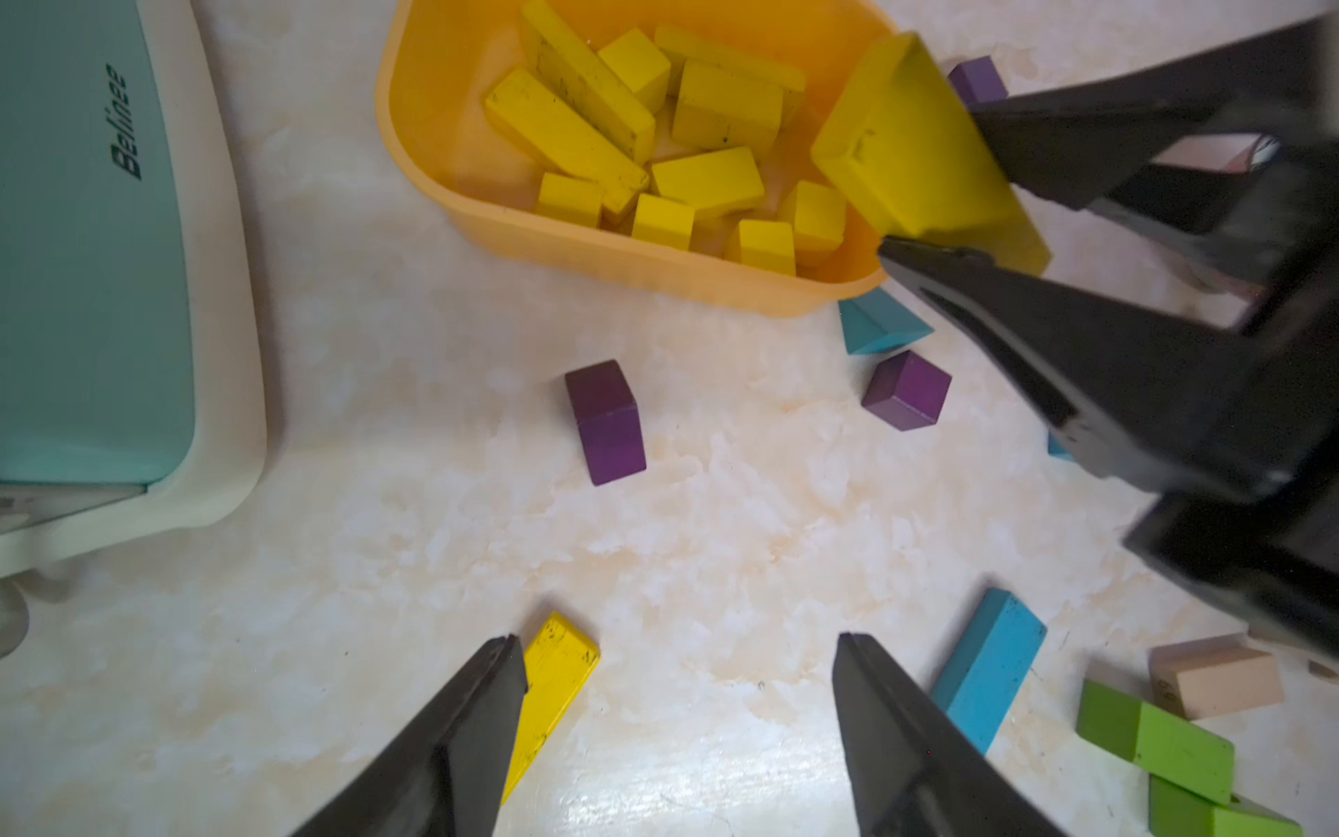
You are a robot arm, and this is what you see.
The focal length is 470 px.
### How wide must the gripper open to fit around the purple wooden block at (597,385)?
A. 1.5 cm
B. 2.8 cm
B

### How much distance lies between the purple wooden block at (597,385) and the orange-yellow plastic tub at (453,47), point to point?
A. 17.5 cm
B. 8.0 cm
A

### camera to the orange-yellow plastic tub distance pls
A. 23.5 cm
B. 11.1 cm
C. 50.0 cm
A

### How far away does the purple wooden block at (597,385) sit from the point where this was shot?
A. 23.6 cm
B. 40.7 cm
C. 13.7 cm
A

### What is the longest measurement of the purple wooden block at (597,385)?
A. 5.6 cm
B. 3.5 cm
A

